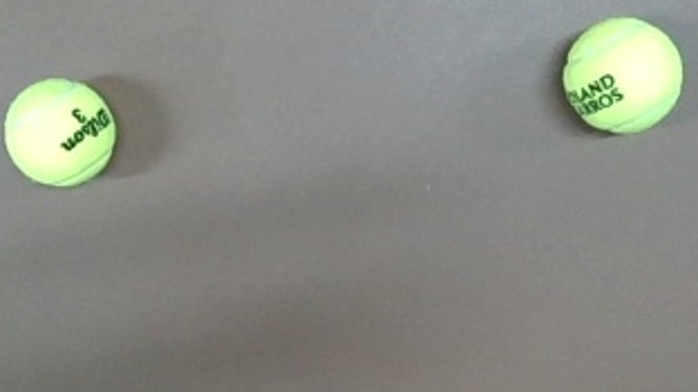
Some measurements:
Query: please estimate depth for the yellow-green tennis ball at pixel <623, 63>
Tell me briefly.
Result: The yellow-green tennis ball at pixel <623, 63> sits about 49.4 centimeters away.
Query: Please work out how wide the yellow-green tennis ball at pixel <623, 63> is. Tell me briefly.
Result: I'd say 6.5 centimeters.
